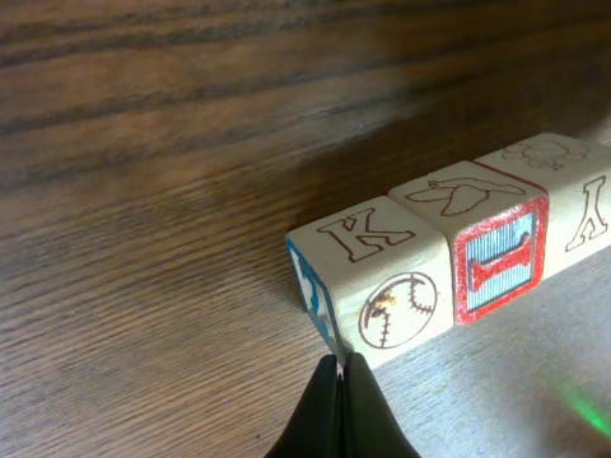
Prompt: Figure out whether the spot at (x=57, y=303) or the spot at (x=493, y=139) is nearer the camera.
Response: The spot at (x=57, y=303).

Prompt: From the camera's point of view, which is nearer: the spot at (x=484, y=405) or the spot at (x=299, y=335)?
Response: The spot at (x=299, y=335).

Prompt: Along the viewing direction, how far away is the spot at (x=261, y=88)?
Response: 9.4 cm.

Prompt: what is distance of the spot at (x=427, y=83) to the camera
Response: 10.8 cm.

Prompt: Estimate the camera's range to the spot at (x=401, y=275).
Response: 9.0 cm.

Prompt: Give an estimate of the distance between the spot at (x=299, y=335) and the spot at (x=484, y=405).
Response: 11.3 cm.

